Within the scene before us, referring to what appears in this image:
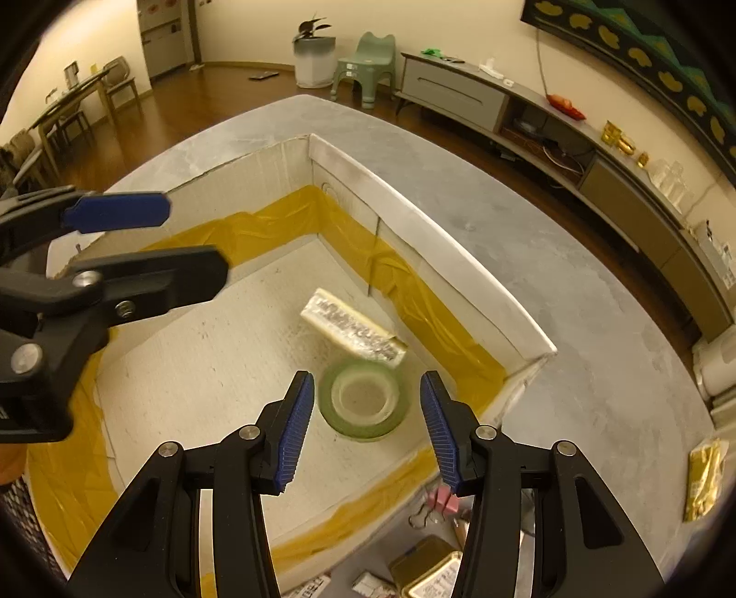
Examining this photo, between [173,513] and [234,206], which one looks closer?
[173,513]

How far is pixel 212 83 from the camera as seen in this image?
208.3cm

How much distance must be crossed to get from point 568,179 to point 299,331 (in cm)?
139.9

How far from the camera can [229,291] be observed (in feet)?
0.834

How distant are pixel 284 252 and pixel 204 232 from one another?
0.093 meters

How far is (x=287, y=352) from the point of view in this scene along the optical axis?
228mm

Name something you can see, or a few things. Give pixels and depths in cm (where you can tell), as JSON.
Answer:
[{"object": "pale foil-wrapped rectangular pack", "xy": [354, 328]}, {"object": "crinkly gold foil packet", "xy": [704, 478]}, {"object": "green tape roll", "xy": [364, 400]}, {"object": "grey marble-look bench", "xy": [589, 322], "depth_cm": 26.4}, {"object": "pink binder clip", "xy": [442, 501], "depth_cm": 16.3}]

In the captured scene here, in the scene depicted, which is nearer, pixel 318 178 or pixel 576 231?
pixel 318 178

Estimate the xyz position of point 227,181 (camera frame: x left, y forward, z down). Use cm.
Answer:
(10.3, 18.3, -9.4)

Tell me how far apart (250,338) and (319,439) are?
104 mm

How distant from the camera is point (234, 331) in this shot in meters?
0.234

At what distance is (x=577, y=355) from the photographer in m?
0.242

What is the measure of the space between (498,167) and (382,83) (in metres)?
1.017

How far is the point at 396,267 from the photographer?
19.6 centimetres

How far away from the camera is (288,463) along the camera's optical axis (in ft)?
0.250

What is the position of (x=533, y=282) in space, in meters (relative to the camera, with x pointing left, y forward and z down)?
(-0.196, 0.287, -0.026)

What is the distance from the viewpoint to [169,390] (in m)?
0.200

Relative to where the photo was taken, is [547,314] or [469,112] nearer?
[547,314]
